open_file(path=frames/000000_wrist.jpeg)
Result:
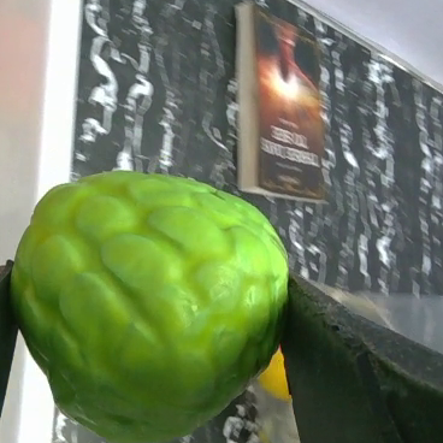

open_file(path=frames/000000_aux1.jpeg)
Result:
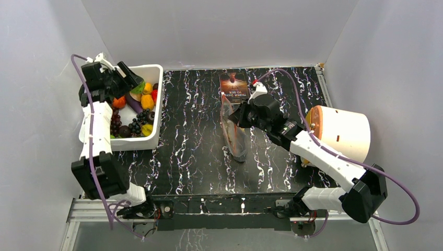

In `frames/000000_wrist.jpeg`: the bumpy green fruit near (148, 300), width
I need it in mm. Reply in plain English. For the bumpy green fruit near (148, 300), the width is 64 millimetres.
